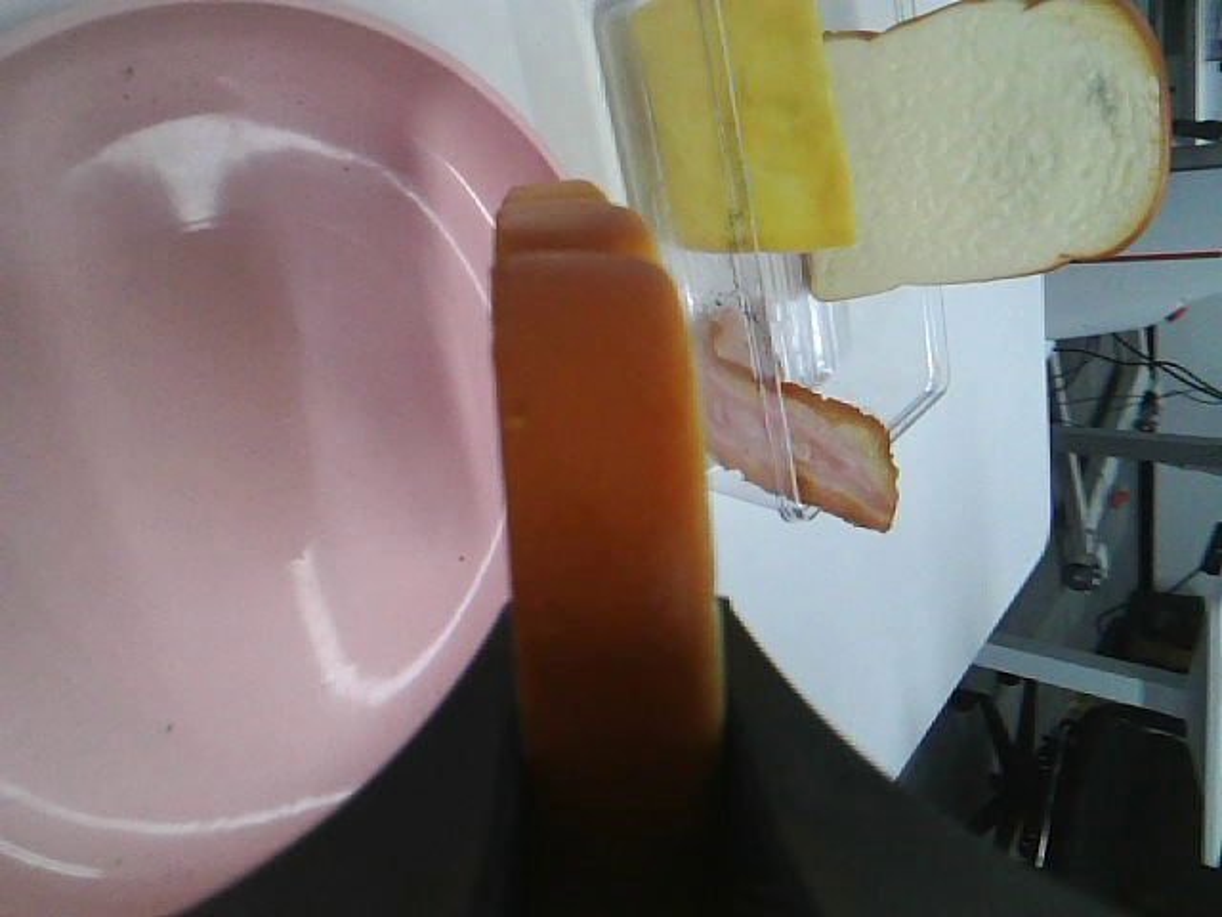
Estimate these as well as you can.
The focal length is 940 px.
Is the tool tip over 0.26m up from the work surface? No.
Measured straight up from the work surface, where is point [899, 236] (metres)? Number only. 0.050
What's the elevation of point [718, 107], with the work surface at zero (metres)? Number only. 0.045
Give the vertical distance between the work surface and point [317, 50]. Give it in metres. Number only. 0.021
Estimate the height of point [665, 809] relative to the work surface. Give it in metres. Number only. 0.171
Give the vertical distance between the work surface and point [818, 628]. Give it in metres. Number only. 0.000
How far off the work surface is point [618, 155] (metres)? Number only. 0.000
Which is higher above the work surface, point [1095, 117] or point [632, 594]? point [632, 594]
